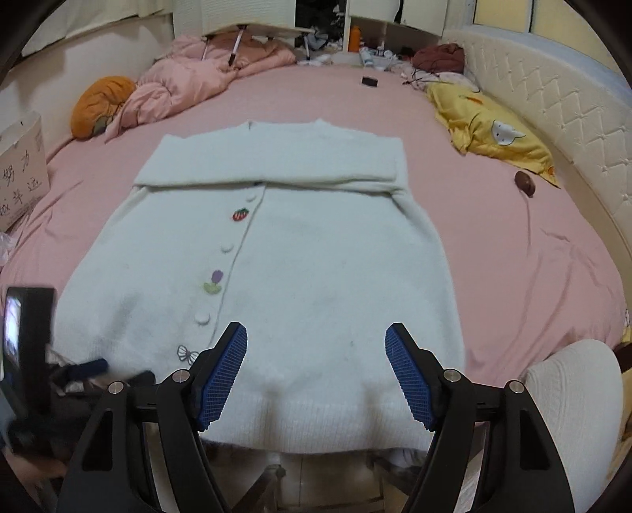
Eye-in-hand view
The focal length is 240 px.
- The pink bed sheet at (514, 245) closer than 16 centimetres to the lens?
= nope
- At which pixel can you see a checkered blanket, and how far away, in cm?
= not in frame
